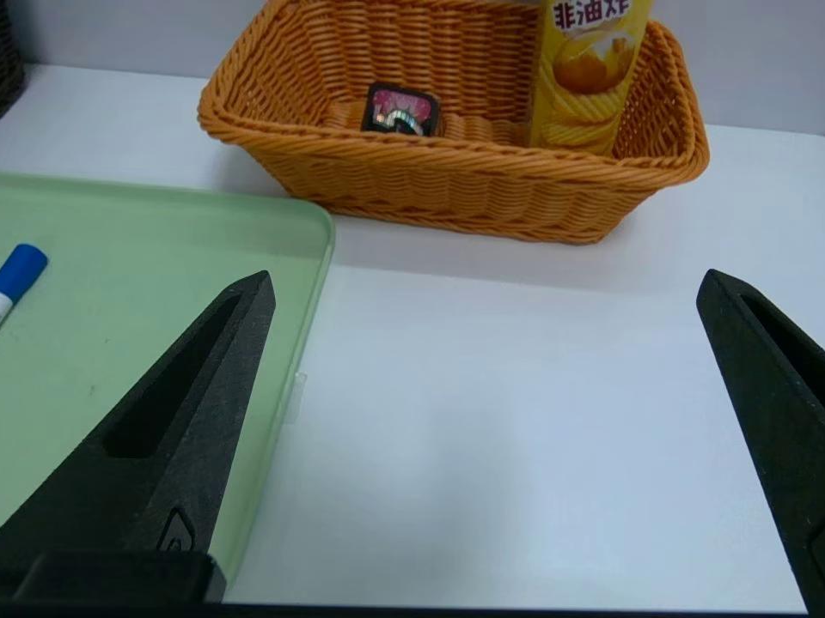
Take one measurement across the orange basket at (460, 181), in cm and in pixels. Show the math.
Physical size ≈ 29.3 cm
Edge pixels: (209, 83), (707, 144)
Size in the image = √((707 − 209)² + (144 − 83)²) = 502 px
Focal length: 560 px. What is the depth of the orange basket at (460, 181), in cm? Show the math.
Distance from the camera = focal length × physical size ÷ size in the image = 560 × 29.3 ÷ 502 = 32.7 cm
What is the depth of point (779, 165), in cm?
45.0
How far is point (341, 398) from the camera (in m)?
0.302
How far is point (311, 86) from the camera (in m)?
0.436
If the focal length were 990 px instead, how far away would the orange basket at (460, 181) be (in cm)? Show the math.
Distance from the camera = focal length × physical size ÷ size in the image = 990 × 29.3 ÷ 502 = 57.8 cm
